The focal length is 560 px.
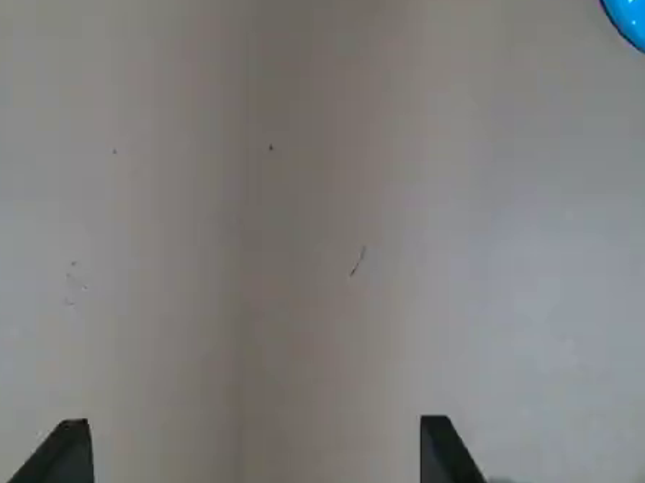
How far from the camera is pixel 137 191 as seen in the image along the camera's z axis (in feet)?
1.18

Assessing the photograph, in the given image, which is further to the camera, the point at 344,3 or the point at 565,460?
the point at 565,460

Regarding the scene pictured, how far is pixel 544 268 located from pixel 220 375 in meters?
0.24

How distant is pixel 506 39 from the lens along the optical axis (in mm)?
364

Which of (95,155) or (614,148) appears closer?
(95,155)

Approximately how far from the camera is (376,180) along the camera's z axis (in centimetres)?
37.3

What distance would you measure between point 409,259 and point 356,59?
138 millimetres

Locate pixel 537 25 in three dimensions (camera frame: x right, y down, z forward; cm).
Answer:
(13.9, -14.1, 36.5)

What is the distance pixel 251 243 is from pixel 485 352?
0.598 ft

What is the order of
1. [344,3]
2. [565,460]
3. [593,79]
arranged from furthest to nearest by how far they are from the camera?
[565,460], [593,79], [344,3]

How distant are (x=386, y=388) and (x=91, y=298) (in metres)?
0.21

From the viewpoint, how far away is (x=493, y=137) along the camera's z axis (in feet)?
1.23

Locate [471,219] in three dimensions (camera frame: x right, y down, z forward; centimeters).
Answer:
(10.0, -1.5, 38.3)

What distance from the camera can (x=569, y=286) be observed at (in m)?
0.40

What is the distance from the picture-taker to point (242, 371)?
1.275ft

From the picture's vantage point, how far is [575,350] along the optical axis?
0.41 m

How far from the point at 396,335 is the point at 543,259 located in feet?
0.37

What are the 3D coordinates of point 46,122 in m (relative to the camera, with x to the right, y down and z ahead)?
(-0.179, -0.077, 0.348)

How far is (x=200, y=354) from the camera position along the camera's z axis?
384 millimetres

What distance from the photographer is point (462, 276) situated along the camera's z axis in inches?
15.35

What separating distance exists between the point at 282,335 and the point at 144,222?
12.2 cm

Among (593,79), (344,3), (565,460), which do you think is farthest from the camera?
(565,460)
